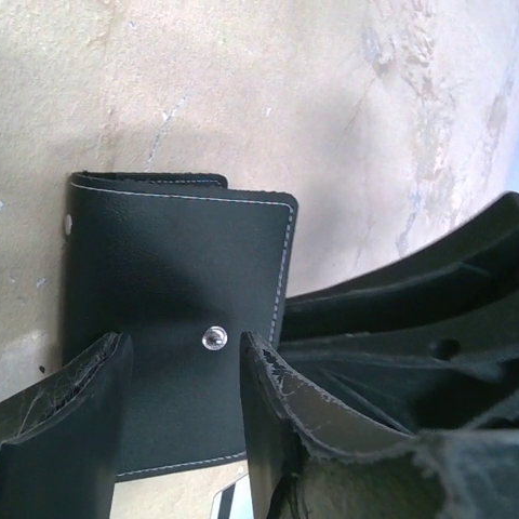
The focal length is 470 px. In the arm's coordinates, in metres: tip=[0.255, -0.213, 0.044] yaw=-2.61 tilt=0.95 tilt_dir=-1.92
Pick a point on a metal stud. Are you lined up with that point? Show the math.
Metal stud: at (215, 335)
Going straight down, the gripper lands at: (159, 331)
Error right in the image ≈ 0.019 m
Error up in the image ≈ -0.005 m
Image right, in the arm's axes = (cos(yaw), sin(yaw)) = (cos(-2.61), sin(-2.61)) = (-0.862, -0.507)
Image up, in the arm's axes = (-sin(yaw), cos(yaw)) = (0.507, -0.862)
Move = error right × image right + error up × image up = 0.019 × (-0.862, -0.507) + (-0.005) × (0.507, -0.862) = (-0.019, -0.005) m
New position = tip + move = (0.255, -0.213) + (-0.019, -0.005) = (0.236, -0.218) m
Distance to move = √((-0.019)² + (-0.005)²) = 0.01965 m
Lined up (within 0.02 m)? 0.01965 < 0.02, so yes
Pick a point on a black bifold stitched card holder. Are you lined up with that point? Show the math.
Black bifold stitched card holder: at (176, 249)
Going straight down, the gripper lands at: (159, 331)
Error right in the image ≈ 0.007 m
Error up in the image ≈ 0.027 m
Image right, in the arm's axes = (cos(yaw), sin(yaw)) = (cos(-2.61), sin(-2.61)) = (-0.862, -0.507)
Image up, in the arm's axes = (-sin(yaw), cos(yaw)) = (0.507, -0.862)
Move = error right × image right + error up × image up = 0.007 × (-0.862, -0.507) + 0.027 × (0.507, -0.862) = (0.008, -0.027) m
New position = tip + move = (0.255, -0.213) + (0.008, -0.027) = (0.263, -0.240) m
Distance to move = √(0.008² + (-0.027)²) = 0.028 m
Lined up (within 0.02 m)? 0.028 ≥ 0.02, so no
